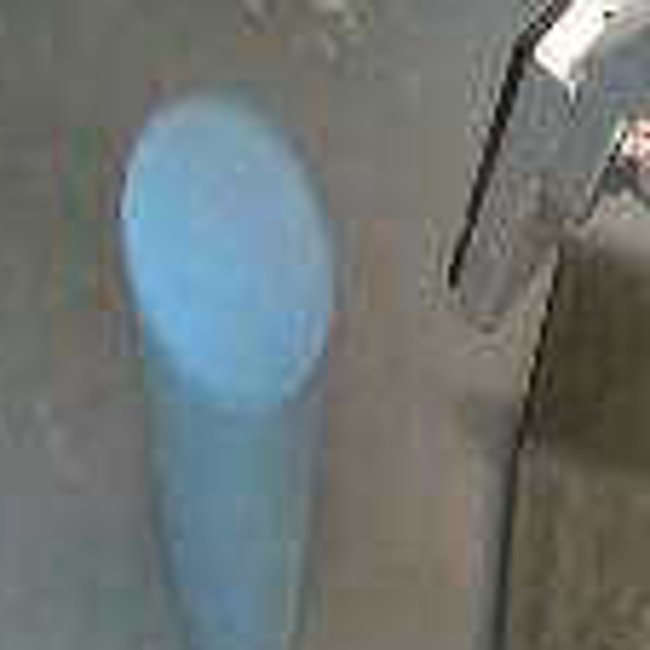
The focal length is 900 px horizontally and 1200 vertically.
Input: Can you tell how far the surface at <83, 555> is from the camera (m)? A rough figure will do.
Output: 0.21
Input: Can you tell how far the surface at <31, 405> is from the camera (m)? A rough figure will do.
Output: 0.23
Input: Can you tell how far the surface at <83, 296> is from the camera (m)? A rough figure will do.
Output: 0.24
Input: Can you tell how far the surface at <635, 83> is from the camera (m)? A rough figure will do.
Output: 0.10
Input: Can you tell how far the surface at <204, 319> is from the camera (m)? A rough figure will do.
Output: 0.13
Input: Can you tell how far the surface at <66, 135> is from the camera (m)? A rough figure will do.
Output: 0.26
